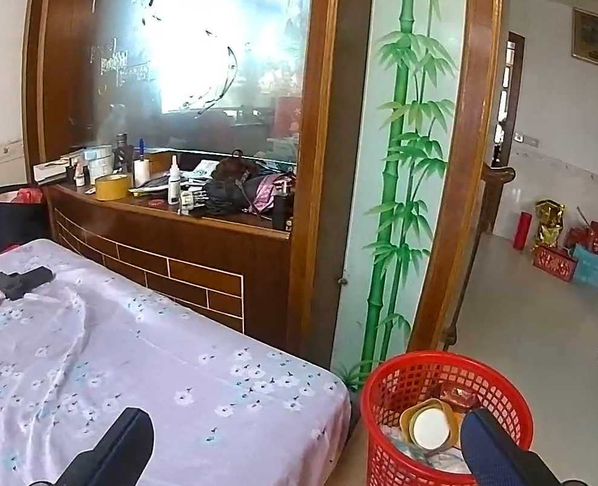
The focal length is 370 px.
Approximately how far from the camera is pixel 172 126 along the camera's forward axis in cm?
98.1

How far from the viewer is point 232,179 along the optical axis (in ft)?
2.59

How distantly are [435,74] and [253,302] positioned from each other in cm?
58.9

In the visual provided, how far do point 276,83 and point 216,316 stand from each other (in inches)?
21.78

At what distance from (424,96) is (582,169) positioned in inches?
142.00

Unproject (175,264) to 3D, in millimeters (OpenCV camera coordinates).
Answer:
(-291, 46, 848)

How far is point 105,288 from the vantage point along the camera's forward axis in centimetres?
62.7

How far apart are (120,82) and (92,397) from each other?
104.9cm

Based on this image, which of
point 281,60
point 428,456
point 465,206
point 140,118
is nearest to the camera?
point 428,456

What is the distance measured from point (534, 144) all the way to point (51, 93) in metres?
4.01

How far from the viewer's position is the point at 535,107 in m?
3.13

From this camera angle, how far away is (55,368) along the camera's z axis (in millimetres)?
424

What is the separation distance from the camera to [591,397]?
4.703 feet

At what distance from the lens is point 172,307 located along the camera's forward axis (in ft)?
1.91

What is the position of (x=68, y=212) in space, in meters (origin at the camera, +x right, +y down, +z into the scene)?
(-0.802, -0.137, 1.126)

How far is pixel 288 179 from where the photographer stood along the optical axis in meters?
0.74

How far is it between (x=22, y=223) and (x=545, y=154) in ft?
13.92

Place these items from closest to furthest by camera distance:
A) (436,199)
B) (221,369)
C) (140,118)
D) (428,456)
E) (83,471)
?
(83,471) → (428,456) → (221,369) → (436,199) → (140,118)

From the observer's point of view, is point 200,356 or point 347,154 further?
point 347,154

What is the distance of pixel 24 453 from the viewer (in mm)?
284

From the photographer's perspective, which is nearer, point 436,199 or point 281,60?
point 436,199

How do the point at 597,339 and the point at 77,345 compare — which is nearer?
the point at 77,345

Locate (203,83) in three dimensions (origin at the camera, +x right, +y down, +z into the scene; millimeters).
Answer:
(-244, -420, 880)
